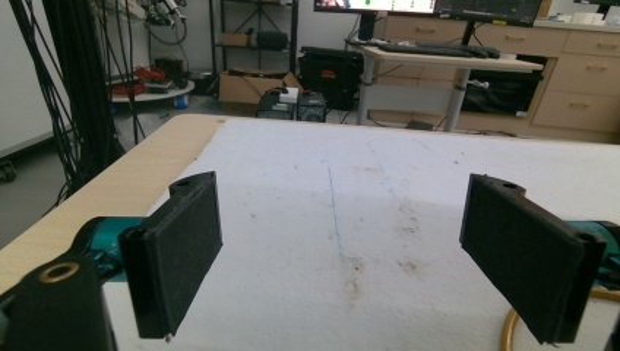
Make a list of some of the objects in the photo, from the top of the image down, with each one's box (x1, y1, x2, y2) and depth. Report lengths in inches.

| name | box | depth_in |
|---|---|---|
| wooden drawer cabinet | [385, 16, 465, 41] | 95.2 |
| wooden drawer cabinet | [477, 25, 567, 57] | 94.6 |
| wooden drawer cabinet | [563, 31, 620, 57] | 93.8 |
| cardboard box | [222, 34, 250, 47] | 113.8 |
| black keyboard | [415, 41, 500, 58] | 62.7 |
| black keyboard | [379, 44, 474, 57] | 59.3 |
| black storage case | [298, 47, 364, 111] | 110.1 |
| wooden desk | [357, 47, 542, 132] | 76.8 |
| wooden drawer cabinet | [547, 54, 620, 95] | 97.5 |
| wooden drawer cabinet | [376, 63, 456, 82] | 98.3 |
| cardboard box | [219, 69, 303, 108] | 99.2 |
| wooden drawer cabinet | [377, 76, 453, 89] | 99.6 |
| wooden drawer cabinet | [534, 91, 620, 132] | 102.3 |
| wooden desk | [0, 116, 620, 351] | 8.8 |

